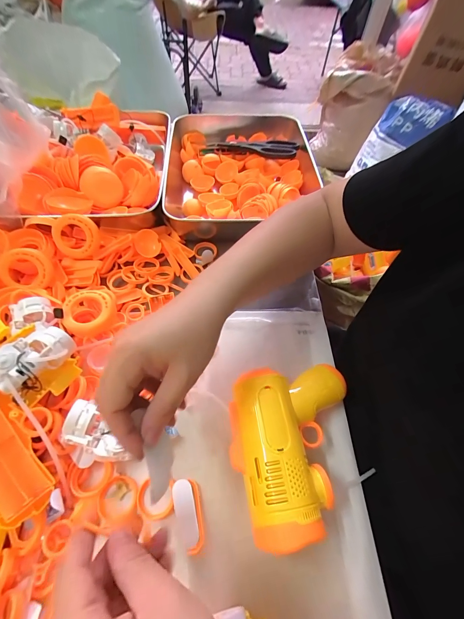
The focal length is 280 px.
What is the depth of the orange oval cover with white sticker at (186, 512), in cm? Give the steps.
Edge pixels: (183, 479), (194, 555)
True size: about 6.8 cm
Size in pixels = sqrt((194 - 183)^2 + (555 - 479)^2) = 77 px
Depth = focal length * true size / size in pixels = 280 * 6.8 / 77 = 24.7 cm
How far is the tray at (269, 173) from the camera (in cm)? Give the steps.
Edge pixels: (166, 180), (321, 181)
True size: about 27.7 cm
Size in pixels = sqrt((321 - 166)^2 + (181 - 180)^2) = 155 px
Depth = focal length * true size / size in pixels = 280 * 27.7 / 155 = 50.0 cm
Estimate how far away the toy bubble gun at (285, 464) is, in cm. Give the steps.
Edge pixels: (277, 372), (277, 555)
True size: about 16.9 cm
Size in pixels = 555 - 372 = 183 px
Depth = focal length * true size / size in pixels = 280 * 16.9 / 183 = 25.9 cm
